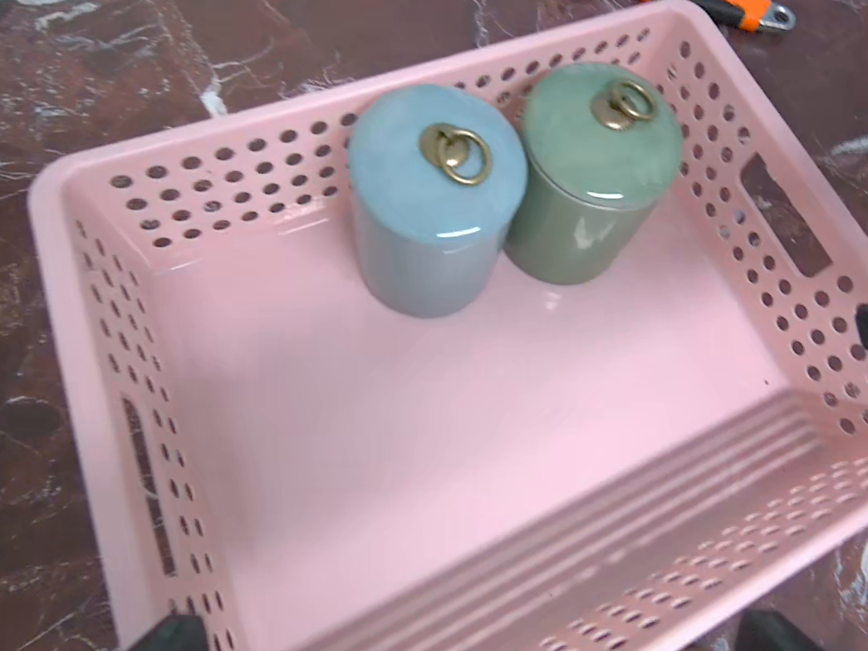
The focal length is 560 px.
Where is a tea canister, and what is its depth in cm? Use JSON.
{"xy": [434, 146], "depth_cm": 23.6}
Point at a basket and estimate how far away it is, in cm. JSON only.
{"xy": [451, 514], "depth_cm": 27.6}
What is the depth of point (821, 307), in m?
0.291
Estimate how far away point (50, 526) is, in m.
0.253
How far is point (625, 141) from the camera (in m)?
0.257
